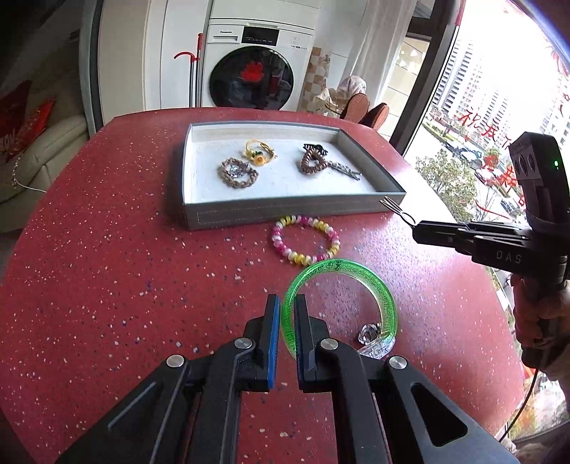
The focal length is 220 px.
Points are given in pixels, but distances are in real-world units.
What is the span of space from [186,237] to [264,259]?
0.274 ft

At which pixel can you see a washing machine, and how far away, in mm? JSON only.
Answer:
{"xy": [253, 68], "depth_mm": 942}

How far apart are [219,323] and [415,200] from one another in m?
0.375

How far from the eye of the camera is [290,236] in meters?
0.232

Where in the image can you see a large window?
(481, 125)

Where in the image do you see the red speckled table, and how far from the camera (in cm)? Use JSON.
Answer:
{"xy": [107, 268], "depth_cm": 16.3}

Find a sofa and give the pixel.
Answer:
(43, 154)

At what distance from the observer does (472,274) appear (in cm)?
26.0

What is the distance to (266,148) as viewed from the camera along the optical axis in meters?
0.333

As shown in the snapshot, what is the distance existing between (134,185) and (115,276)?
0.142 meters

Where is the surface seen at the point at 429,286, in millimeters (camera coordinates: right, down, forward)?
(176, 52, 227)

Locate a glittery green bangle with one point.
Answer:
[371,282]

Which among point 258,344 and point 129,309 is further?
point 129,309

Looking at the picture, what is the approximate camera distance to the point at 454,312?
209mm

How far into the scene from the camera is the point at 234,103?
3.621 ft

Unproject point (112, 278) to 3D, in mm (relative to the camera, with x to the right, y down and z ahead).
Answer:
(-167, 32, 159)

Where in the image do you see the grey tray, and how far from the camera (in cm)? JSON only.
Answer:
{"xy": [283, 211], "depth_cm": 23.2}

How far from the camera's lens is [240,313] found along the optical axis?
0.561 ft

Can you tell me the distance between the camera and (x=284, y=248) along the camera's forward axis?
0.213 m

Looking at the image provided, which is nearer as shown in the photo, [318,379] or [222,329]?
[318,379]

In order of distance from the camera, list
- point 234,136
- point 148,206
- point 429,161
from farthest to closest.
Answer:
1. point 429,161
2. point 234,136
3. point 148,206

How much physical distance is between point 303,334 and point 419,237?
0.156 meters

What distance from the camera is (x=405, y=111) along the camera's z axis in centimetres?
89.9
